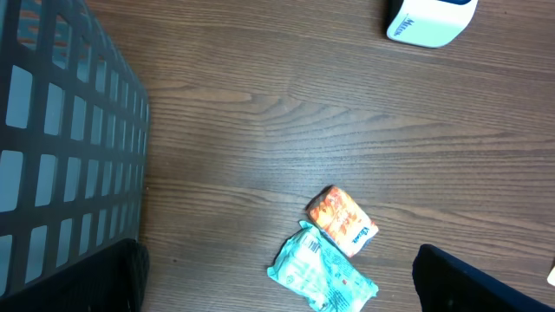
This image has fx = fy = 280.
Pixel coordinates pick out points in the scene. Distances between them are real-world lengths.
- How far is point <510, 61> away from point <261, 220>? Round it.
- 0.42 metres
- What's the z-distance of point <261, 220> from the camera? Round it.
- 0.36 metres
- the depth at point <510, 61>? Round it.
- 0.41 metres
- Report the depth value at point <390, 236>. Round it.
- 0.37 metres
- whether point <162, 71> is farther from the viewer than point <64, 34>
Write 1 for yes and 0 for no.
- 1
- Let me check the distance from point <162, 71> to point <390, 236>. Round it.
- 0.37 metres
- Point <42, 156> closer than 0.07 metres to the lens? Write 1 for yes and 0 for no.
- 0
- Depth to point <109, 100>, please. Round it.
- 0.21 metres
